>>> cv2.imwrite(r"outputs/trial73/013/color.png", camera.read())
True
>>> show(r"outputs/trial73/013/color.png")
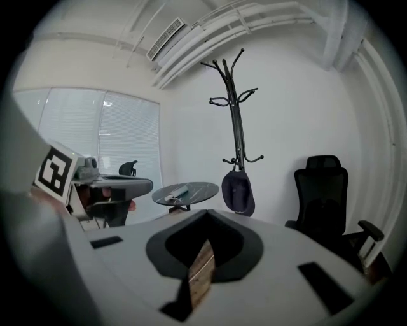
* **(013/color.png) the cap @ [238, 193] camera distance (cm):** 41
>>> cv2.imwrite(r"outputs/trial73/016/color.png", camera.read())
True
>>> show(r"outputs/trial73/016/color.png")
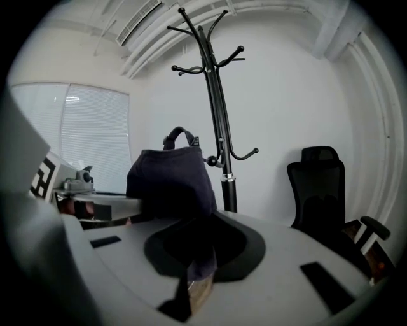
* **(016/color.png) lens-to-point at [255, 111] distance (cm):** 75
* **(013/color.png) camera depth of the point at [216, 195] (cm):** 133
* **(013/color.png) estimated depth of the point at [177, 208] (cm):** 221
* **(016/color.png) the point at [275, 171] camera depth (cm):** 75
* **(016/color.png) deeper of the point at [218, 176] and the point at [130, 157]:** point at [130, 157]
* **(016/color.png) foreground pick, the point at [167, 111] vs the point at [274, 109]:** point at [274, 109]
